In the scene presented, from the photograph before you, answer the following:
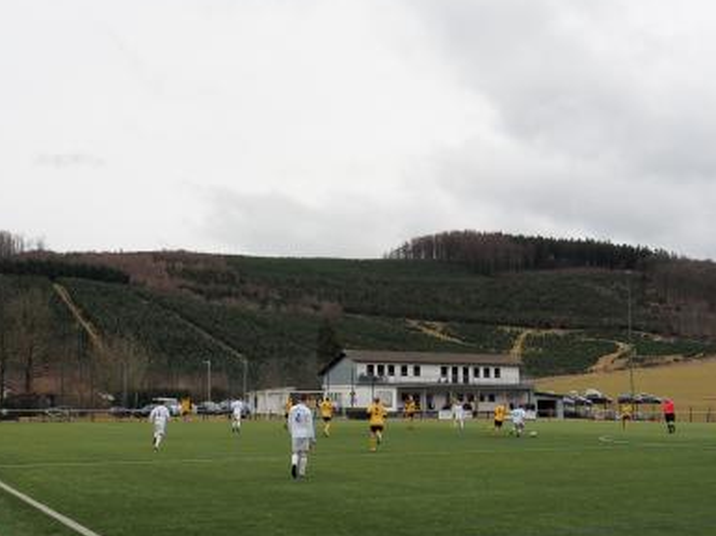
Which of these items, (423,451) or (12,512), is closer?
(12,512)

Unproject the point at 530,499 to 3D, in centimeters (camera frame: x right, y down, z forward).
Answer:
(294, 396, 1673)

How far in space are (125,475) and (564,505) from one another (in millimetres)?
10226

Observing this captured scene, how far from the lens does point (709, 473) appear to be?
22.4m

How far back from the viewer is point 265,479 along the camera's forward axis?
66.8ft

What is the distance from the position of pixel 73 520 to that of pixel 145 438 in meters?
26.8

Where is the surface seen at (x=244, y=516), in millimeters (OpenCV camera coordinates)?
(-1674, 3665, 14232)

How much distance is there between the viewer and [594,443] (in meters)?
35.9

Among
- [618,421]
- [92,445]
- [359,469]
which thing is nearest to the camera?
[359,469]

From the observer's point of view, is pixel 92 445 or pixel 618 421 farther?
pixel 618 421

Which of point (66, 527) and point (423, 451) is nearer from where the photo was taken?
point (66, 527)

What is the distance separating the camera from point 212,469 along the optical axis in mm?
23003

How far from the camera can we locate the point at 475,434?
4464 cm

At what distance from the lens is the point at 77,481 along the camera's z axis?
65.4 ft

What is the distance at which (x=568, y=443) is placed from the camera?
35.9 meters

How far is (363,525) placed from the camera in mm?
13376

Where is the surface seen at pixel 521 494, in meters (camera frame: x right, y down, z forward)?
(2.94, 4.08, 17.66)

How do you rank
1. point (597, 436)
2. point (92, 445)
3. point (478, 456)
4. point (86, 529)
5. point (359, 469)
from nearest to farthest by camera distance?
1. point (86, 529)
2. point (359, 469)
3. point (478, 456)
4. point (92, 445)
5. point (597, 436)

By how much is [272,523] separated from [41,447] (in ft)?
70.7

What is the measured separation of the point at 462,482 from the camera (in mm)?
19849

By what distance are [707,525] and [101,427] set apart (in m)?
46.8

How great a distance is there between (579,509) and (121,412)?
67.9 m

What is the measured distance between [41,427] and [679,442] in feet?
116
